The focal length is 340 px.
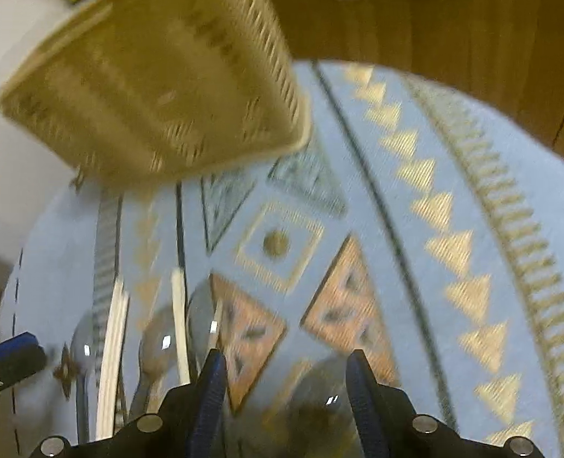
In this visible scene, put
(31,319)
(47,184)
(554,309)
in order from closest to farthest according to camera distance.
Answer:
(554,309), (31,319), (47,184)

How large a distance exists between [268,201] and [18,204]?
0.612 metres

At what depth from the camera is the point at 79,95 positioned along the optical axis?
0.598 feet

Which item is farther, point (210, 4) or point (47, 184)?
point (47, 184)

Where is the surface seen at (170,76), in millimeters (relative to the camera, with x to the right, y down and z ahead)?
(-66, -94, 180)

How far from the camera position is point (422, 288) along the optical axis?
166 millimetres

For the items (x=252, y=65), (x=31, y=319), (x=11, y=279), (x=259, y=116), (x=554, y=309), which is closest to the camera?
(x=554, y=309)

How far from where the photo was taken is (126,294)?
0.225 metres

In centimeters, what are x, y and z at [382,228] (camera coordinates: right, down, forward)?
(5.8, -0.1, 18.9)

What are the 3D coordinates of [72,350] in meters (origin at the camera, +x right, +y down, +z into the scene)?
(-0.171, 0.091, 0.221)

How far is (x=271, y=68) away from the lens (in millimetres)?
188

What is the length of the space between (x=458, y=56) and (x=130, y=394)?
550 mm

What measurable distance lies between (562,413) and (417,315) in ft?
0.340

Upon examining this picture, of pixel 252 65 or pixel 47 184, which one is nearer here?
pixel 252 65

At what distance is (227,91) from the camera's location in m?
0.197

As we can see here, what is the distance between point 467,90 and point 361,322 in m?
0.466

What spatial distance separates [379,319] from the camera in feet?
0.544

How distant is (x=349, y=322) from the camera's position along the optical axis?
170 millimetres

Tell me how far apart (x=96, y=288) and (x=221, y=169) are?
13.8cm

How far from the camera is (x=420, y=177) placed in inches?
7.75

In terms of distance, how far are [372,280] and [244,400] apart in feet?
0.318

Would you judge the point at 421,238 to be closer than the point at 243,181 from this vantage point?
Yes

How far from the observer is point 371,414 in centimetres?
8.1
